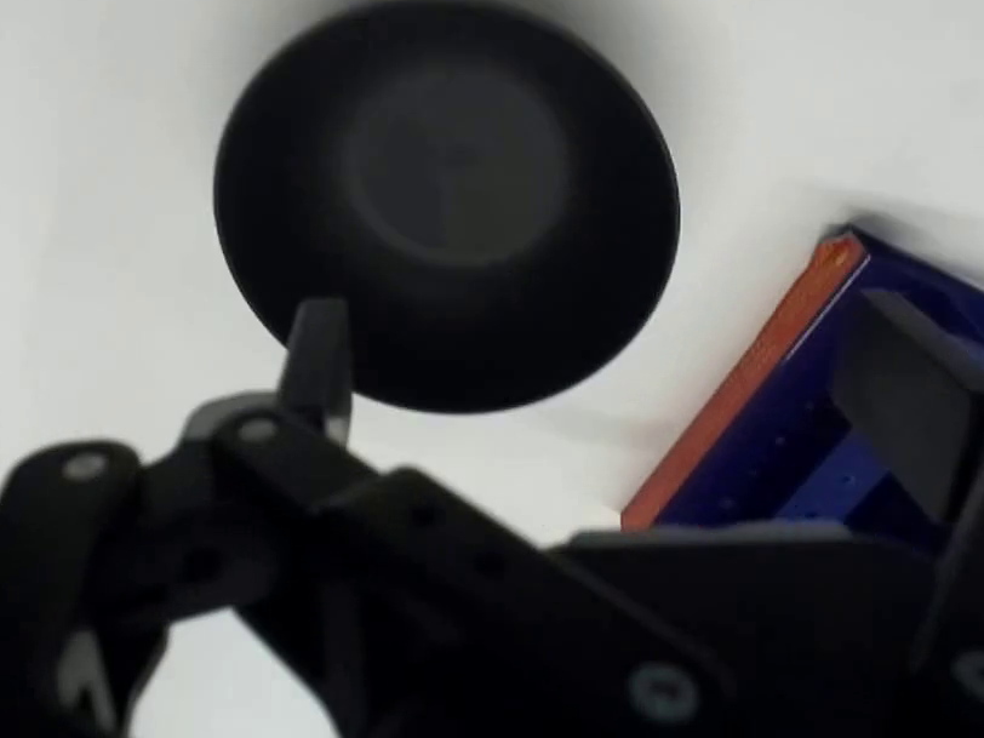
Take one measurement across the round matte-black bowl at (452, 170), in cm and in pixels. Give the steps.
Real span ≈ 17.8 cm
Opposite edges: (255, 77), (641, 327)
Span in the image = √((641 - 255)² + (327 - 77)²) = 460 px
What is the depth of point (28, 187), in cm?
41.7
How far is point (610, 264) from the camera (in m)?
0.374
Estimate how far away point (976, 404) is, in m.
0.126
